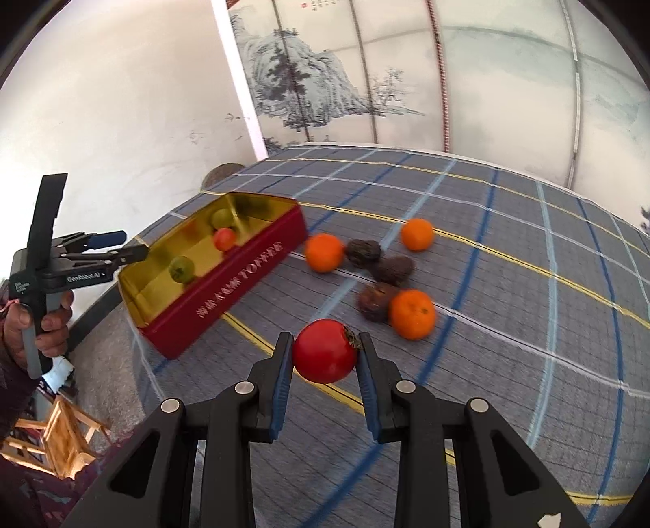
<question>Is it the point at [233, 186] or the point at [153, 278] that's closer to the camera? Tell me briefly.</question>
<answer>Should be the point at [153, 278].</answer>
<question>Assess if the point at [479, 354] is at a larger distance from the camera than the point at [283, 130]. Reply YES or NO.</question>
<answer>NO</answer>
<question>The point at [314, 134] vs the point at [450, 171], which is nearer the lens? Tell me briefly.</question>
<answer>The point at [450, 171] is closest.</answer>
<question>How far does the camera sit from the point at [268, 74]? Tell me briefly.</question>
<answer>The point at [268, 74] sits about 122.7 centimeters away.</answer>
